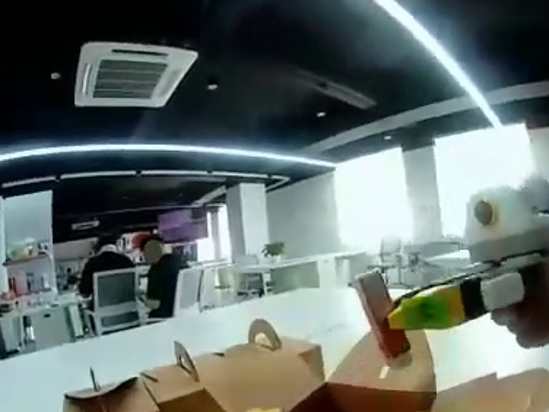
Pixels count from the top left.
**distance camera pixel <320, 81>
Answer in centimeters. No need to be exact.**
305 centimeters

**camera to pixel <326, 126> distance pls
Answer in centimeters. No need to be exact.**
425 centimeters

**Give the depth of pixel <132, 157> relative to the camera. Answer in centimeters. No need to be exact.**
418 centimeters

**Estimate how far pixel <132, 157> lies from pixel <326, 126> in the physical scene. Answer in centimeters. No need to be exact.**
282 centimeters

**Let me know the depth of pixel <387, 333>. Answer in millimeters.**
168 millimeters

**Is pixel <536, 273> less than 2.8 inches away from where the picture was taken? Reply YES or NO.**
NO

